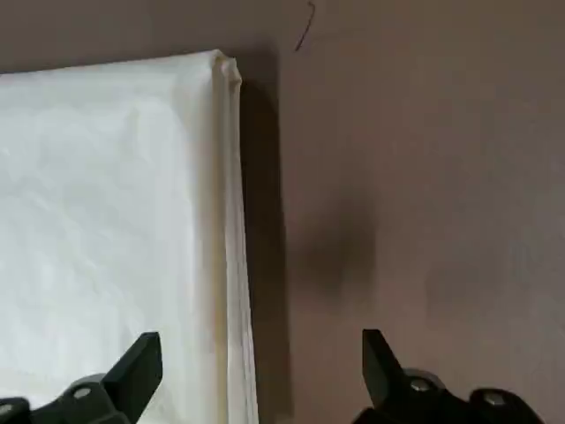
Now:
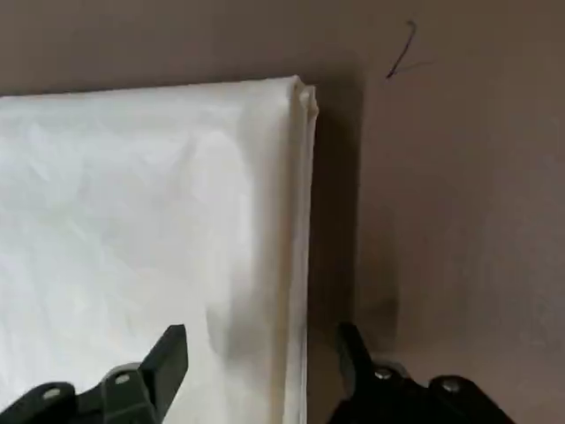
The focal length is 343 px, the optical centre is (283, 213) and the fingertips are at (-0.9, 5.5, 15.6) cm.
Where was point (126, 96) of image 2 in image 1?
[75, 72]
